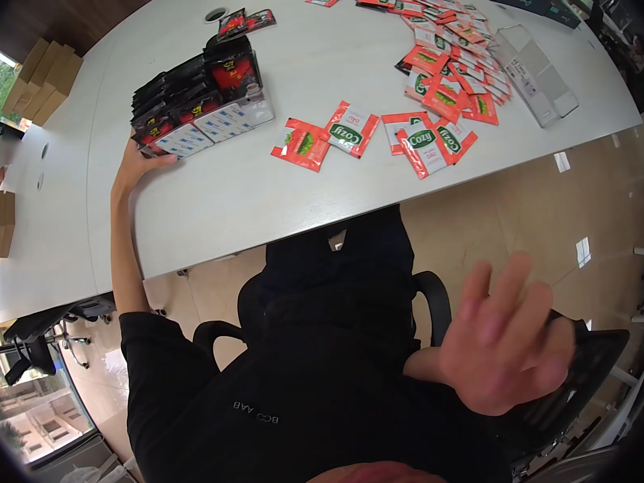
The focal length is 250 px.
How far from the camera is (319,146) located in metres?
0.33

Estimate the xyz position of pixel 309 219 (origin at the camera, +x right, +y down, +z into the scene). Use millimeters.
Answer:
(-16, -29, 333)

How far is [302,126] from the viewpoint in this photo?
0.33m

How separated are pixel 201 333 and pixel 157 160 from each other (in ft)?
1.36

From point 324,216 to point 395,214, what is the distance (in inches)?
12.74

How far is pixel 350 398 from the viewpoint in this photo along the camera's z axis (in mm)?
408

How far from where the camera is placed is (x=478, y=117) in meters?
0.32

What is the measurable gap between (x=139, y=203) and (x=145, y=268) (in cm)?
11.5

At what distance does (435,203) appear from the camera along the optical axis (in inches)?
39.12

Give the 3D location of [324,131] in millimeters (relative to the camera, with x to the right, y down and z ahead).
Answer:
(4, -155, 327)

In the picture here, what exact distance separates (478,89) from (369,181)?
0.28m

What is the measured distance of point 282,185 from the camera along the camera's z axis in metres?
0.33

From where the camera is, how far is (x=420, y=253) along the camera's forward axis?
1052 millimetres

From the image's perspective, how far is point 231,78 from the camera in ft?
0.92

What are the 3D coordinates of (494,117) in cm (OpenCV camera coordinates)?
(30.2, -20.6, 31.1)

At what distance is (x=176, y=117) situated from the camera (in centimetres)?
25.4

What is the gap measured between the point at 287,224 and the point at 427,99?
287 mm
